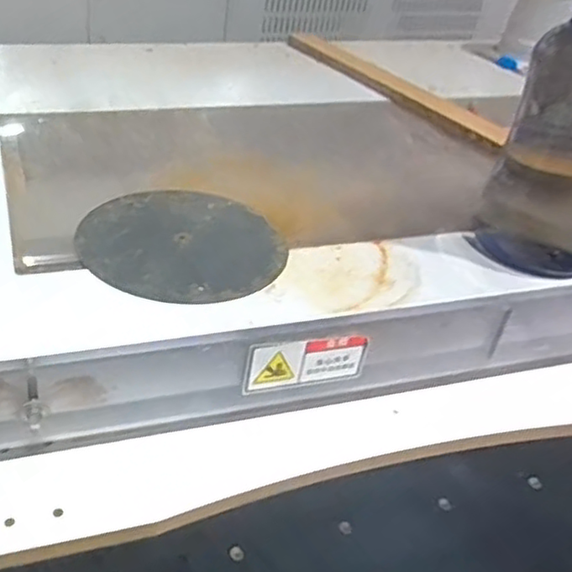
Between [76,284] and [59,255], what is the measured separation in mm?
40

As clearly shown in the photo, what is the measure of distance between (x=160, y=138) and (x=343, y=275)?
12.20 inches

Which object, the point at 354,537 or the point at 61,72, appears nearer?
the point at 354,537

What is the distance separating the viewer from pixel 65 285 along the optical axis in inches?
19.00

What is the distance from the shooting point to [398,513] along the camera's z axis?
1.658 ft

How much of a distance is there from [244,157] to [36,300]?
1.070 ft

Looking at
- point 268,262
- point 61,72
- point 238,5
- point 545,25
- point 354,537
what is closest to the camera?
point 354,537

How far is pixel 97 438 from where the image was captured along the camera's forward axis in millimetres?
478

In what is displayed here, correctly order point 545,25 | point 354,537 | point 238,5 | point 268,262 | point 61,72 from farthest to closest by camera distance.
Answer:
point 238,5 > point 545,25 > point 61,72 > point 268,262 > point 354,537

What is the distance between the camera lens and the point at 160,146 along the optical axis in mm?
716

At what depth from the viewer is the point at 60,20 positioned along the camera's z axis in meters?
2.012

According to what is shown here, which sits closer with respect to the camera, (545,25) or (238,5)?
(545,25)

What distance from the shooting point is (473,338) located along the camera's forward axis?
569mm

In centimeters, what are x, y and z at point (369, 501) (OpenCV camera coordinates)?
(5.7, 15.6, 50.6)

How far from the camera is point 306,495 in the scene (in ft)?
1.638

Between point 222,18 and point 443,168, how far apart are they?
168.1 centimetres

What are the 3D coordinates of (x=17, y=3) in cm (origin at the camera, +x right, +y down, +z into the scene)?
(-86.4, -91.2, 193.0)

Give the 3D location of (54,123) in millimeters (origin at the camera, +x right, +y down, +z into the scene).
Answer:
(-269, -190, 710)

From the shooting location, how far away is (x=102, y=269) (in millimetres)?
503

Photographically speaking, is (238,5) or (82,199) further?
(238,5)

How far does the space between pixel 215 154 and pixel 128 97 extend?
176 mm

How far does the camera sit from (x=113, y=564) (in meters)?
0.429

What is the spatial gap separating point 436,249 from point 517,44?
26.21 inches
